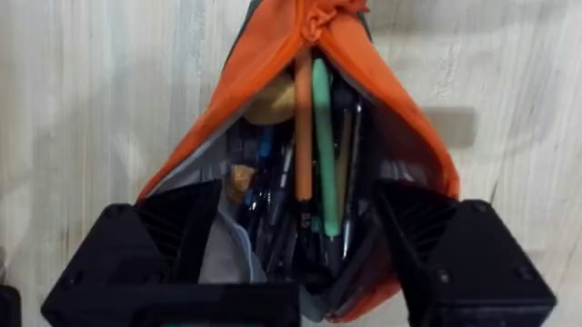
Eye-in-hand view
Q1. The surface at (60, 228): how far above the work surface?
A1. 0.0 cm

